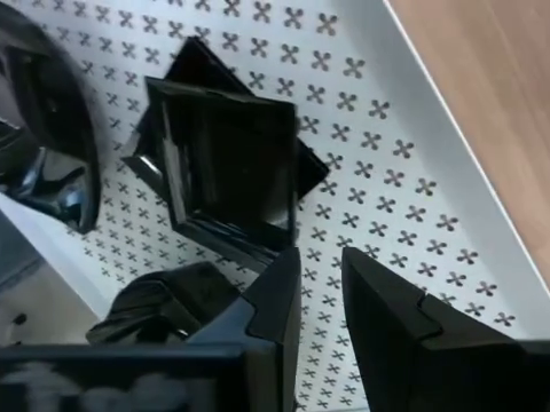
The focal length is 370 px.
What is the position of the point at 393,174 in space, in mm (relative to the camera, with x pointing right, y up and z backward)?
(43, 11, -131)

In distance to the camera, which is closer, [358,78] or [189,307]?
[358,78]

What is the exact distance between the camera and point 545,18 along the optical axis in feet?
0.309

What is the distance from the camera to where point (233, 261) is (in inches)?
6.64

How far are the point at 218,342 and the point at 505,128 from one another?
10.5 cm

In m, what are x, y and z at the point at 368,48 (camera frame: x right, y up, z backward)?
(0.029, 0.049, -0.115)

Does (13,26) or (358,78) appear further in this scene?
(13,26)

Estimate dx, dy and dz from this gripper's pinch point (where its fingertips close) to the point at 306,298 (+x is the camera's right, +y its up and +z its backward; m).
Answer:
(-0.001, -0.026, -0.069)

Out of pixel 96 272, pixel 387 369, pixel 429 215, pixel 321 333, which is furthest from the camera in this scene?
pixel 96 272

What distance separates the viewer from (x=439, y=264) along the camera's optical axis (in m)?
0.140

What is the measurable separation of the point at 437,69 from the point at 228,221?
0.099 metres

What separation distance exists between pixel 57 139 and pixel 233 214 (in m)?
0.079

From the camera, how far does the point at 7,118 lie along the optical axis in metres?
0.162

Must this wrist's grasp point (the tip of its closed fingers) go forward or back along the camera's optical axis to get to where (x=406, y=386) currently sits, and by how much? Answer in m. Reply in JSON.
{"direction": "back", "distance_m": 0.043}

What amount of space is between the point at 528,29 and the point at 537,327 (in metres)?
0.105

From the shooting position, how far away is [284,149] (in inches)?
5.41

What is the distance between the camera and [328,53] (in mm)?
121

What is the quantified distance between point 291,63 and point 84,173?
0.105 metres

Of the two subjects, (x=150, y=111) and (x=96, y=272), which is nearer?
(x=150, y=111)

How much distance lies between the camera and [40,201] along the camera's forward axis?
0.177 meters

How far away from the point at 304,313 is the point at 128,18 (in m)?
0.148

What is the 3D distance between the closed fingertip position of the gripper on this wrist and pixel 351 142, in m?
0.048

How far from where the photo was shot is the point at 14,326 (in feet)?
8.291

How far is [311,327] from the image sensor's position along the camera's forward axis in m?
0.186

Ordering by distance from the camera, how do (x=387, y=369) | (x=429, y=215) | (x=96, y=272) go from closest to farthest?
(x=387, y=369) < (x=429, y=215) < (x=96, y=272)

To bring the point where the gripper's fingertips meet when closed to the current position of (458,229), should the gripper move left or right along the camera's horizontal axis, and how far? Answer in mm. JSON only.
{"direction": "right", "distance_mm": 50}

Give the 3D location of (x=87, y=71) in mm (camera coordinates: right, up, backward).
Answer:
(-81, 58, -165)
